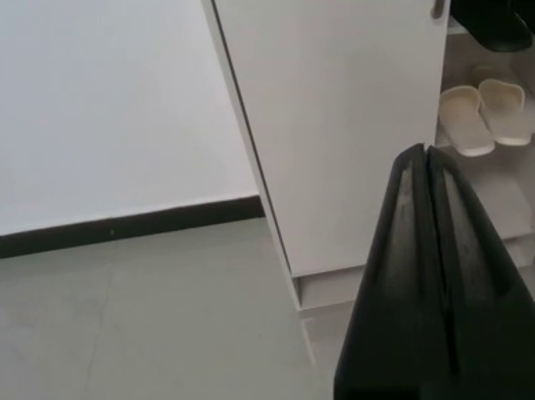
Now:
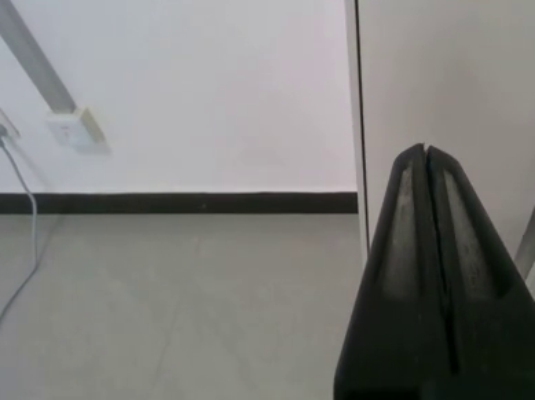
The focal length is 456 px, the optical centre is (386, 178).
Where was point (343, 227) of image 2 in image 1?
[263, 232]
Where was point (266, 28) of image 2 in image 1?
[142, 39]
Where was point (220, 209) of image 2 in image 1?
[130, 234]
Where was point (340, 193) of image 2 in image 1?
[254, 198]
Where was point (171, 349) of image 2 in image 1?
[91, 387]
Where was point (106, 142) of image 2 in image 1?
out of view
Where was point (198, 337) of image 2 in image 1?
[121, 368]
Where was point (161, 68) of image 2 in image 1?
[34, 92]
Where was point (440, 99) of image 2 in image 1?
[314, 85]
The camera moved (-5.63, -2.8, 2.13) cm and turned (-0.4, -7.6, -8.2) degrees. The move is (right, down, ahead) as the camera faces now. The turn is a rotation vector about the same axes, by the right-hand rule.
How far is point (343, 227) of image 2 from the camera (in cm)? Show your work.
In image 1: (263, 232)
Lens distortion: small
With the camera's turn undone = (263, 232) rotated by (0.4, 7.6, 8.2) degrees = (320, 214)
Shift in x = 320 - 343 = -23 px
Pixels from centre = 320 - 386 = -66 px
Depth = (focal length × move right - pixels from centre × move ahead) / shift = (456 × (-5.63) - (-66) × 2.13) / (-23) = (-2567.28 - (-140.58)) / (-23) = -2426.7 / (-23) = 105.5 cm
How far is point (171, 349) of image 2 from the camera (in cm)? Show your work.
In image 1: (91, 387)
Lens distortion: small
With the camera's turn undone = (91, 387) rotated by (0.4, 7.6, 8.2) degrees = (147, 331)
Shift in x = 147 - 171 = -24 px
Pixels from centre = 147 - 386 = -239 px
Depth = (focal length × move right - pixels from centre × move ahead) / shift = (456 × (-5.63) - (-239) × 2.13) / (-24) = (-2567.28 - (-509.07)) / (-24) = -2058.21 / (-24) = 85.8 cm
